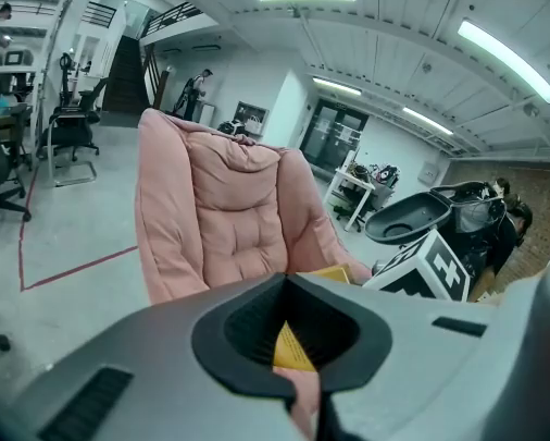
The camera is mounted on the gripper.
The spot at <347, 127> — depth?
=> 4.166 m
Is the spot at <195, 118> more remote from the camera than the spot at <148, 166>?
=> yes
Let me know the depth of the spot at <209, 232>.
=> 0.431 m
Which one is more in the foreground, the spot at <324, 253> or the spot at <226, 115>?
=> the spot at <324, 253>
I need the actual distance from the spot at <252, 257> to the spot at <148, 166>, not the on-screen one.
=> 0.419 m
